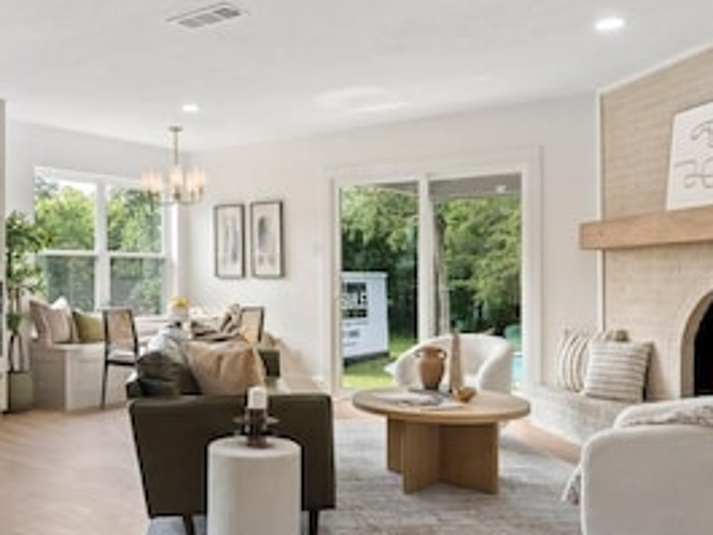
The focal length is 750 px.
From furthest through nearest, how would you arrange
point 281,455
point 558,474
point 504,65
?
point 504,65, point 558,474, point 281,455

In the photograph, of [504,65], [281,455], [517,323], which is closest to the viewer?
[281,455]

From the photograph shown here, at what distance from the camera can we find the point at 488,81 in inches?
230

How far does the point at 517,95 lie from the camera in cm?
629

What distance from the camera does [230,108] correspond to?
20.8 ft

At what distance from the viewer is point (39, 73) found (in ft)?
16.8

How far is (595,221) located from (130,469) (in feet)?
12.6

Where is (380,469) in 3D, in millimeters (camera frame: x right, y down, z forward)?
(116, 1216, 4558)

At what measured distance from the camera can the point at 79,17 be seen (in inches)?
159

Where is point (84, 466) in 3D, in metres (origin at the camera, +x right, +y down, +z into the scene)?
(-1.69, 1.23, 4.42)

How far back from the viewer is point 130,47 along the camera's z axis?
15.1ft

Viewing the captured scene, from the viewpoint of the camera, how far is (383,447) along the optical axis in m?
5.18

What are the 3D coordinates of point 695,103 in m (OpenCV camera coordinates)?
(2.07, -1.02, 5.13)

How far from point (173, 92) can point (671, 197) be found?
3571mm

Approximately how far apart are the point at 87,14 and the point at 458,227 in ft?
12.9

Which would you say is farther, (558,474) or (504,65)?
(504,65)

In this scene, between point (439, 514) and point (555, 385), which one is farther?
point (555, 385)

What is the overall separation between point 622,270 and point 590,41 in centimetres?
172

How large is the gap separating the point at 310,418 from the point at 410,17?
2.37m

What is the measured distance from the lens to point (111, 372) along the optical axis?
22.3 feet

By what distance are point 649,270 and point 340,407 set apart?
2846 mm

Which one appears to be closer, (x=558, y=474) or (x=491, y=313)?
(x=558, y=474)

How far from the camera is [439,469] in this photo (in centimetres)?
434
